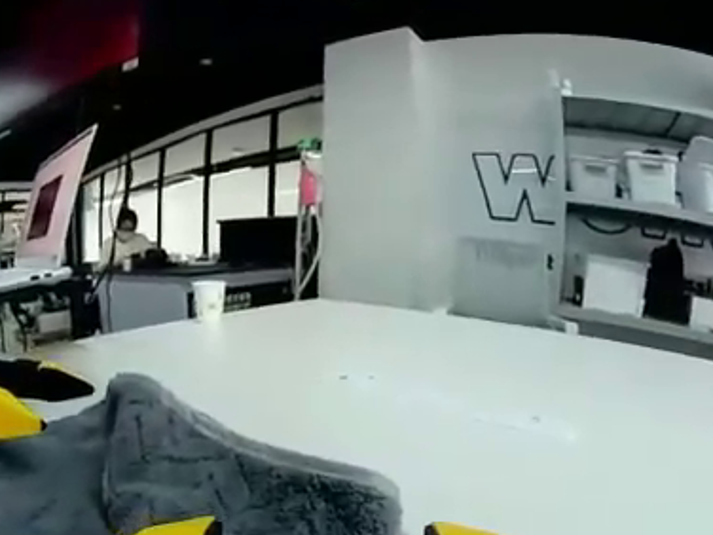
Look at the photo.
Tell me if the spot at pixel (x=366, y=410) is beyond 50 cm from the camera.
no
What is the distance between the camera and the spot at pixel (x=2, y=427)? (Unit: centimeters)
13.1 cm
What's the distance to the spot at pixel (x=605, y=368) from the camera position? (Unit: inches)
25.3 in
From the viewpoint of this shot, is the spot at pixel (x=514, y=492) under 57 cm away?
yes
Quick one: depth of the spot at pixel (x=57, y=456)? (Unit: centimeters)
15.3 cm
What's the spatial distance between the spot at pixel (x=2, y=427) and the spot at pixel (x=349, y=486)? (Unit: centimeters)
17.7 cm
